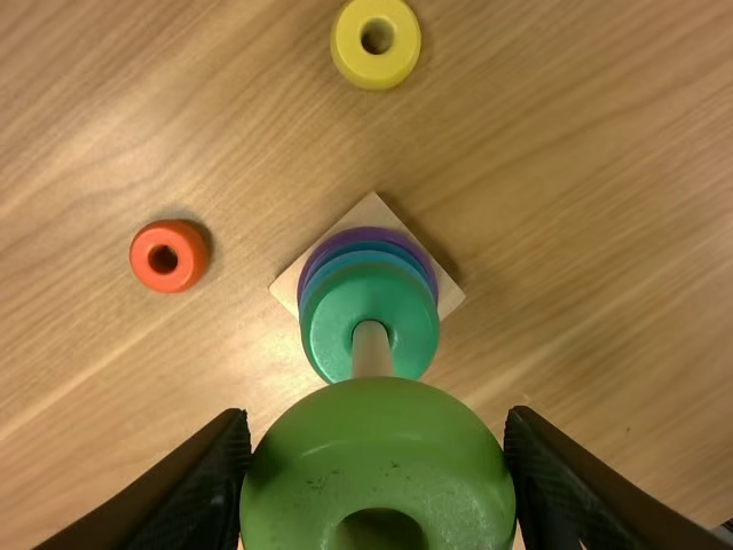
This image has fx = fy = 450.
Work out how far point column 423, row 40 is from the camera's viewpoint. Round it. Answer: The depth is 25 centimetres.
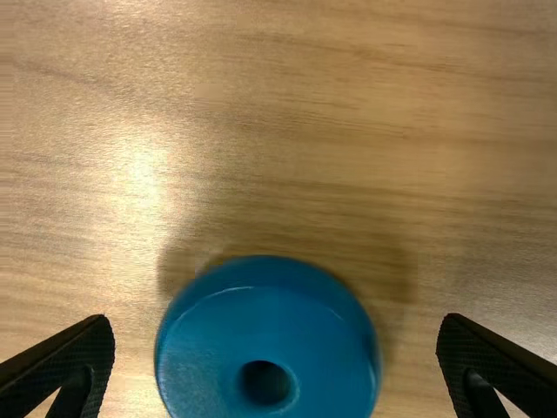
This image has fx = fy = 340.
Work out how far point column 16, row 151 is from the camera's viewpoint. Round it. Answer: The depth is 11 centimetres.
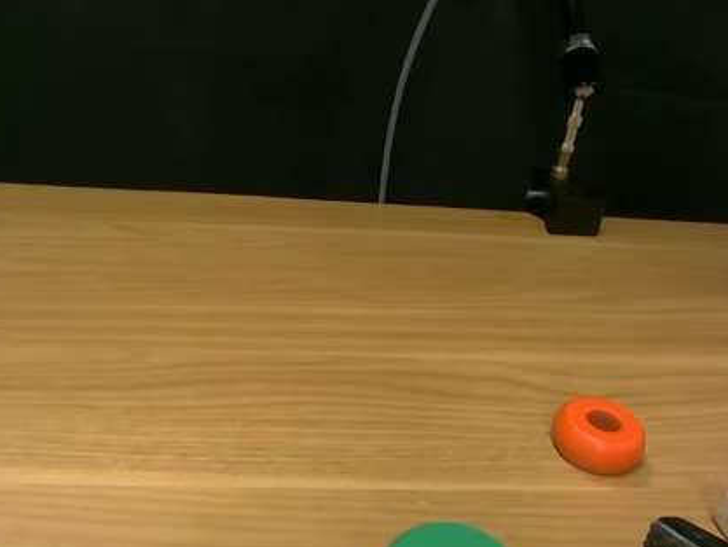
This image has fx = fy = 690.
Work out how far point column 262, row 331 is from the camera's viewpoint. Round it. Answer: The depth is 41 centimetres.
